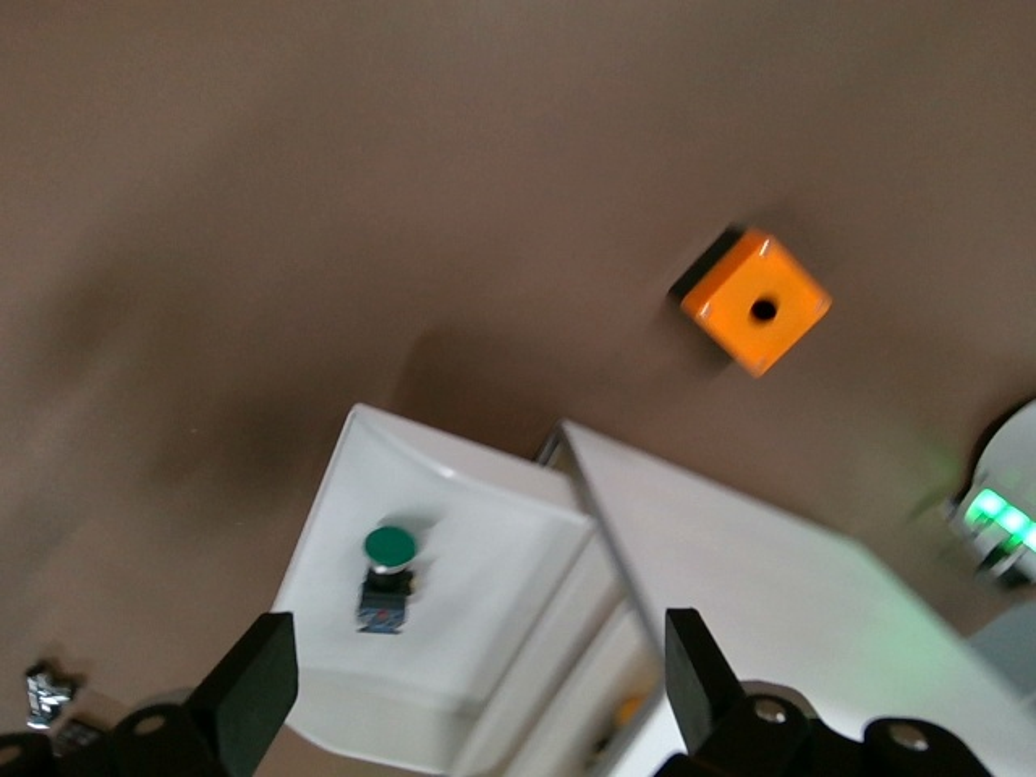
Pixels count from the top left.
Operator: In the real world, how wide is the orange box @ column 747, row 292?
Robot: About 9.5 cm across.
